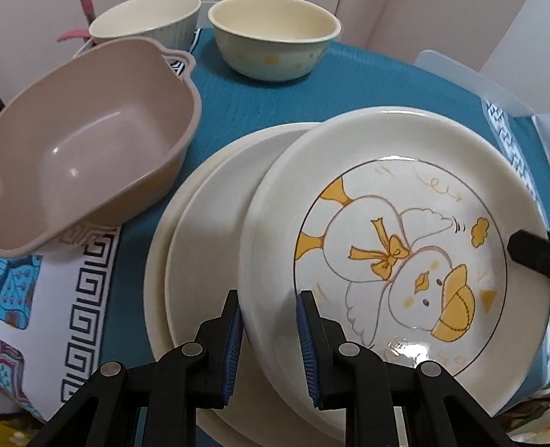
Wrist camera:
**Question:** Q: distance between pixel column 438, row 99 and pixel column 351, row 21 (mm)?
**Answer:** about 1004 millimetres

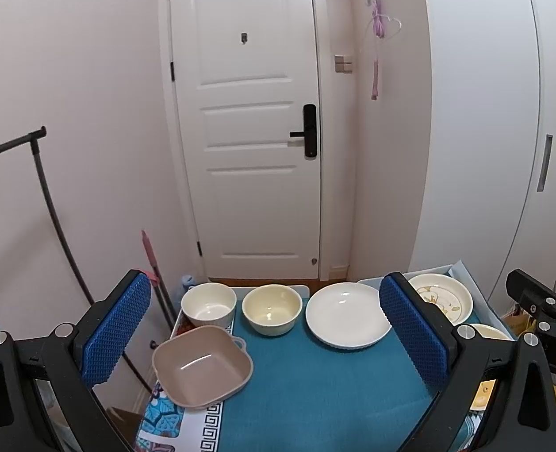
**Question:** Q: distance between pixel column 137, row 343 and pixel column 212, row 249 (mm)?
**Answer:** about 794 millimetres

